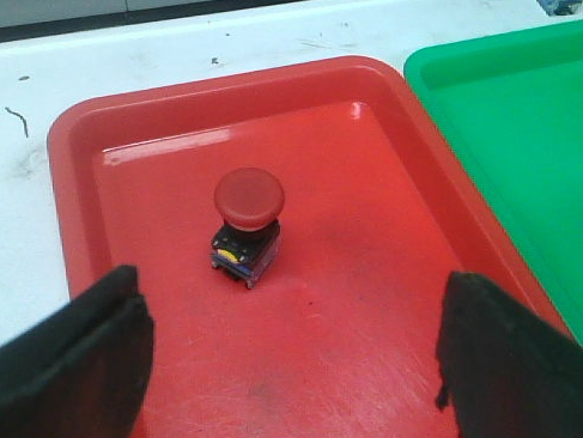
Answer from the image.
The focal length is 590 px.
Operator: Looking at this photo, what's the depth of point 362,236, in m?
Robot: Maybe 0.398 m.
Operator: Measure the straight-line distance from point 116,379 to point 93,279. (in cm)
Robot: 25.5 cm or so.
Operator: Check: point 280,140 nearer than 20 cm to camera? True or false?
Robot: false
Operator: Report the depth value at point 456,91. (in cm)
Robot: The depth is 48.8 cm.
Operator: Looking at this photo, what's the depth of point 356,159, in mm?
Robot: Approximately 435 mm.
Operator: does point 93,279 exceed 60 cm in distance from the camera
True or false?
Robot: false
